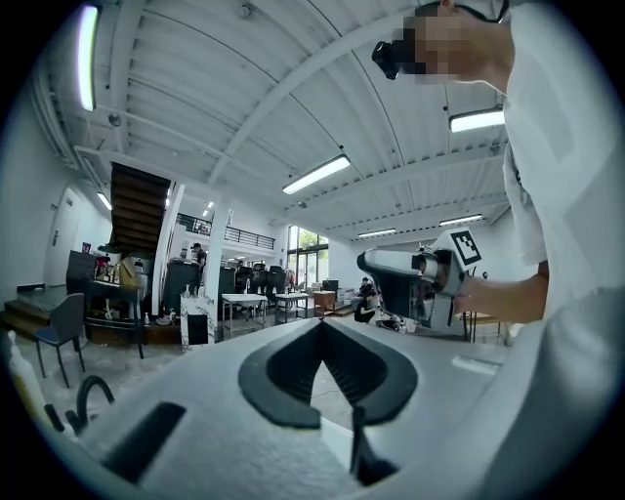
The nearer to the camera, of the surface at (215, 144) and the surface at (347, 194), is the surface at (215, 144).
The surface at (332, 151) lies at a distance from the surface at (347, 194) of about 0.9 m.
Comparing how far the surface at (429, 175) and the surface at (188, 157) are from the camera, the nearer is the surface at (188, 157).
